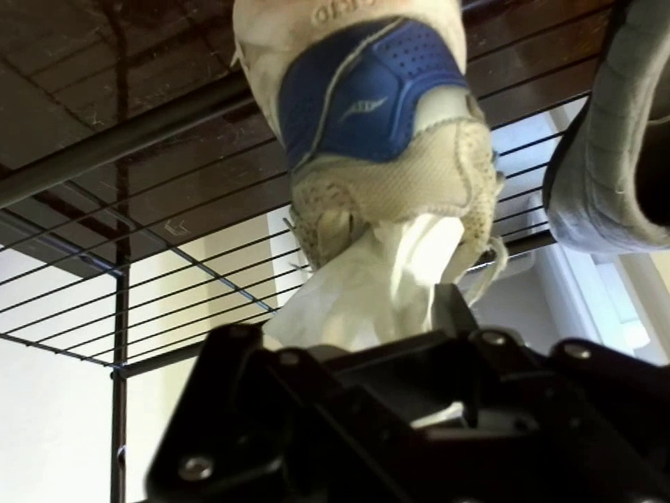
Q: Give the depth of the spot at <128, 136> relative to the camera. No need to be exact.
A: Around 25 cm
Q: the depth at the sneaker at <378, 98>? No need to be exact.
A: Around 16 cm
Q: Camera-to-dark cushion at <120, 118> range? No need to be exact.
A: Not in the image
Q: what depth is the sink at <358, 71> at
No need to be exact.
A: Not in the image
